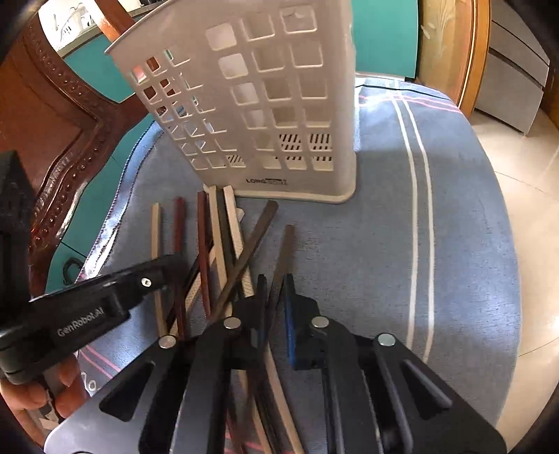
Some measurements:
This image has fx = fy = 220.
Is it point <259, 64> or point <452, 174> that's closer to the camera? Answer: Point <259, 64>.
Less than 50 mm from the camera: is that where the holder at <266, 105> is? Yes or no? Answer: No.
For my depth test, please say which of point <181, 146> and point <246, 206> is the farther object. Answer: Point <246, 206>.
